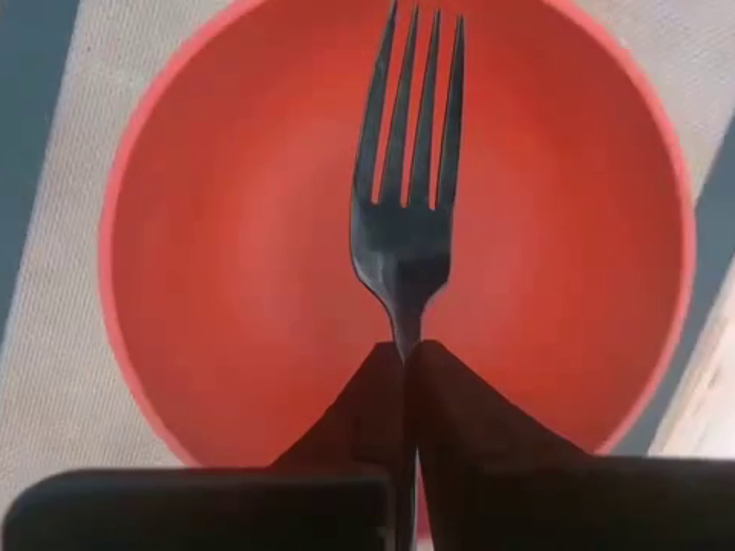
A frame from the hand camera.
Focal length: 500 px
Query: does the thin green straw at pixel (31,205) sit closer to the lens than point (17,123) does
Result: No thin green straw in view, so I can't say.
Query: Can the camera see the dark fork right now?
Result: yes
